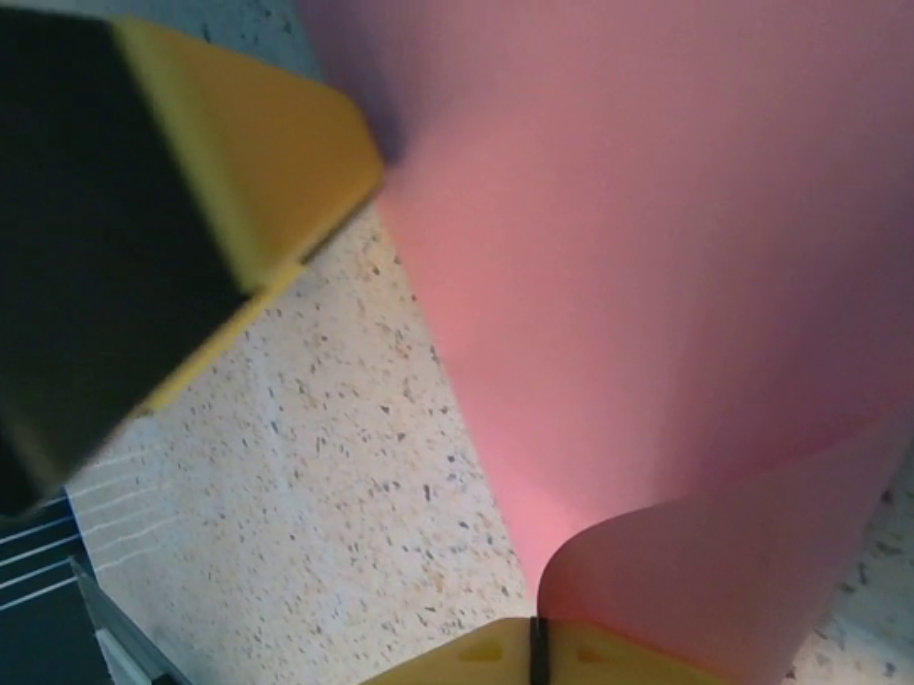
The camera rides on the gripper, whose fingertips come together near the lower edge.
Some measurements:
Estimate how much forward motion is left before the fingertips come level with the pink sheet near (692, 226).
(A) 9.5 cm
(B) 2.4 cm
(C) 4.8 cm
(B)
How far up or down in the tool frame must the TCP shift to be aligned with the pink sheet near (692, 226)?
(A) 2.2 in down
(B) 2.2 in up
(B)
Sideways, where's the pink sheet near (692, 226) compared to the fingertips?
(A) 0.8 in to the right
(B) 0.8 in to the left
(A)
